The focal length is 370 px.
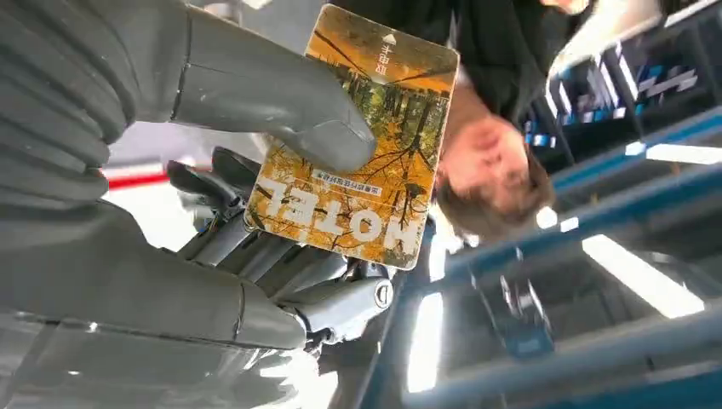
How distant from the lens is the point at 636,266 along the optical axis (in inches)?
102.40

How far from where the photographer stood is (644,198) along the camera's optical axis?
3252mm

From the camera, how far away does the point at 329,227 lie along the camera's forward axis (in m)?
0.12

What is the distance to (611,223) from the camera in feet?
11.15

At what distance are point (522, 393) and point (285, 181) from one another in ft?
8.51

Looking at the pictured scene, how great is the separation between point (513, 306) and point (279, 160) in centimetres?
228.8

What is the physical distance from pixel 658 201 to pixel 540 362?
218.5 cm

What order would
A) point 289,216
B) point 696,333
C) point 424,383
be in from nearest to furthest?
point 289,216 < point 696,333 < point 424,383

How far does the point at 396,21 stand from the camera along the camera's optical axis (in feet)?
2.24

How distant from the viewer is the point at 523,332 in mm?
2053

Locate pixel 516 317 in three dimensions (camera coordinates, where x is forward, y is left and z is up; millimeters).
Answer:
(2101, -888, -631)

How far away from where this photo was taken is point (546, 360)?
7.015 feet

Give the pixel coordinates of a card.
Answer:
[393,153]

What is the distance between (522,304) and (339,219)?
2.26 meters

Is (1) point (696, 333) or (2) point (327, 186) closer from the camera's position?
(2) point (327, 186)

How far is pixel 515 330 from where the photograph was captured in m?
2.08

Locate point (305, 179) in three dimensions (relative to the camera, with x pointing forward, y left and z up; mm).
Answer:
(116, 18, 9)

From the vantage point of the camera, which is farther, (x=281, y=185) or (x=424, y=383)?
(x=424, y=383)
